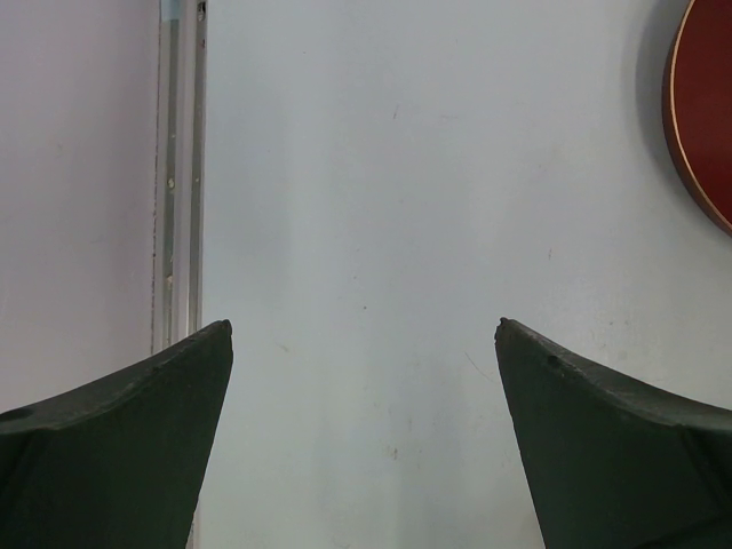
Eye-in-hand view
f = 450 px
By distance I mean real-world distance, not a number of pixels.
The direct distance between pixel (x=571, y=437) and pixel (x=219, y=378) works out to 0.098 m.
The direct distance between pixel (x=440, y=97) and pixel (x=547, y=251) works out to 0.155 m.
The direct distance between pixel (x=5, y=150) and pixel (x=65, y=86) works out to 0.074 m.
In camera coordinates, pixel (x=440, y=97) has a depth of 0.371 m.
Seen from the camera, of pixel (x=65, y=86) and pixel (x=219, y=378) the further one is pixel (x=65, y=86).
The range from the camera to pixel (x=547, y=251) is 0.371 m.
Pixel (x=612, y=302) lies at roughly 0.369 m from the camera.
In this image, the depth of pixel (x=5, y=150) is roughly 0.269 m.
